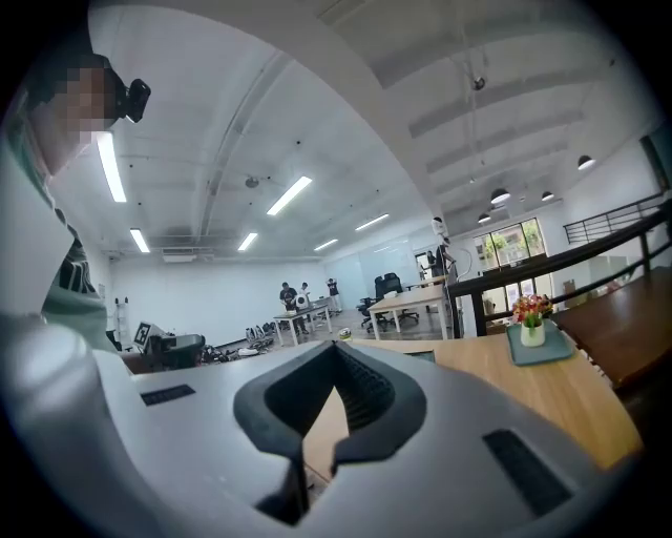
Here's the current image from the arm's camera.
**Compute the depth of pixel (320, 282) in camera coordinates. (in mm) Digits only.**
7227

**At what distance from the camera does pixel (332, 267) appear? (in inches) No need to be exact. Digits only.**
263

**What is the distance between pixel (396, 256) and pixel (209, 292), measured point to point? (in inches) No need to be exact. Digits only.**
252

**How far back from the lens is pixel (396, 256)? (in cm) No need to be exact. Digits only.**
538

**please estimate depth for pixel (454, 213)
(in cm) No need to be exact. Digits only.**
616

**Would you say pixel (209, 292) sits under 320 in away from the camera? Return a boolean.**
True

